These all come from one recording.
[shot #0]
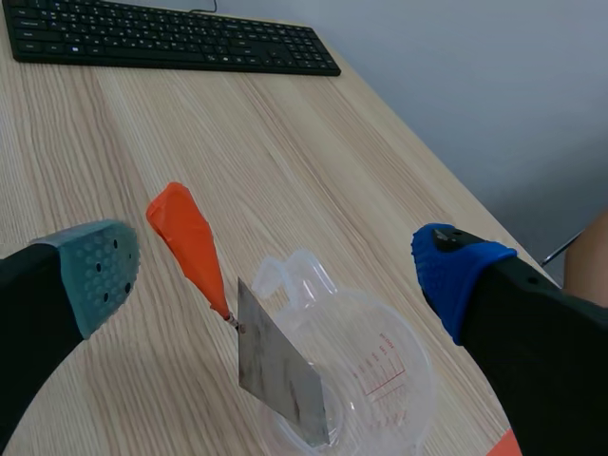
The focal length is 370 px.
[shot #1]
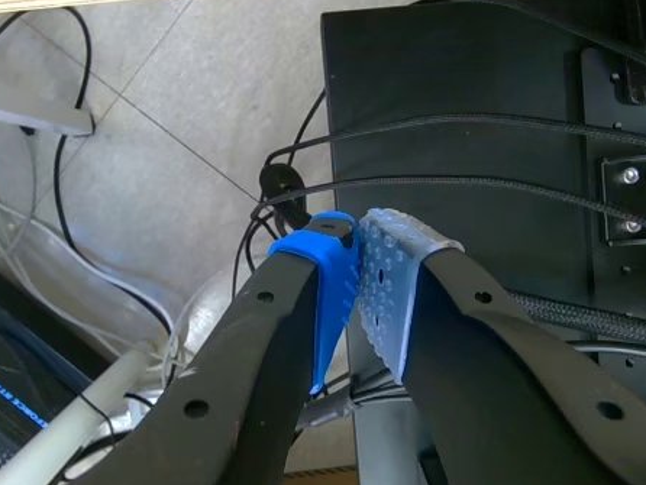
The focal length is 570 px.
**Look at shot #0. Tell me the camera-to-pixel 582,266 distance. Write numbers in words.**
sixty-two centimetres

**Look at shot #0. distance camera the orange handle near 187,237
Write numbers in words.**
ten centimetres

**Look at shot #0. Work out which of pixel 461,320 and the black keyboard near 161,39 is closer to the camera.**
pixel 461,320

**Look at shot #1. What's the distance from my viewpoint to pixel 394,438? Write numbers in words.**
thirty-nine centimetres

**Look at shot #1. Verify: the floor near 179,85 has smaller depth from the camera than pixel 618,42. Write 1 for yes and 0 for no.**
0

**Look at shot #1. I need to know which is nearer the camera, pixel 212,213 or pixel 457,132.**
pixel 457,132

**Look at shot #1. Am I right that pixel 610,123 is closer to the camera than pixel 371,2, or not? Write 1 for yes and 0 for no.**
1

